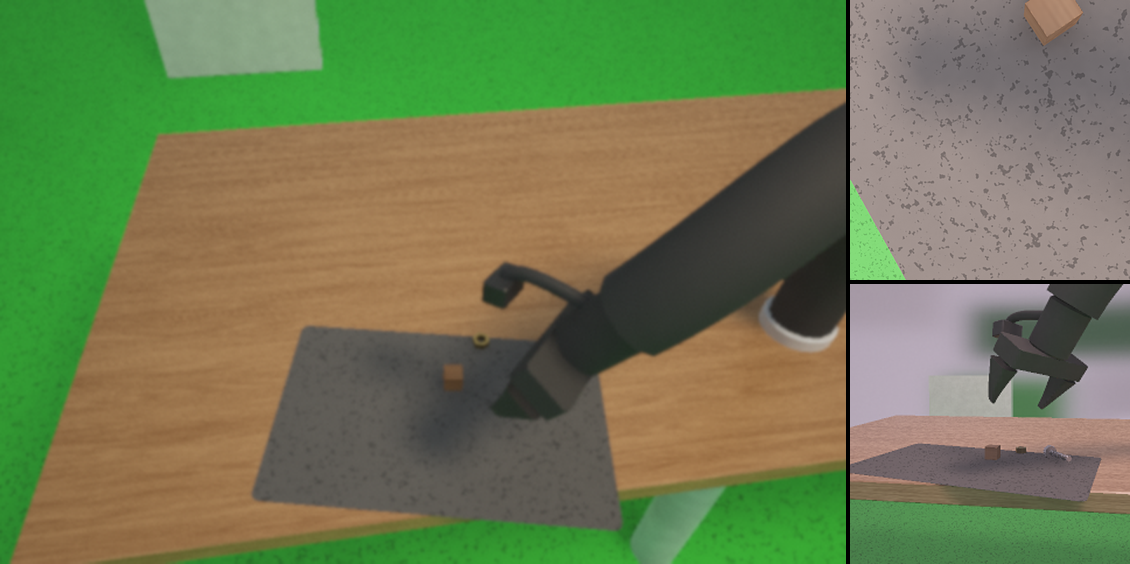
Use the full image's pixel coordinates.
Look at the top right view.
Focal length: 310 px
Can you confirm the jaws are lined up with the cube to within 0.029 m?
No.
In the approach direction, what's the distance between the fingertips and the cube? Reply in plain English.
0.109 m more.
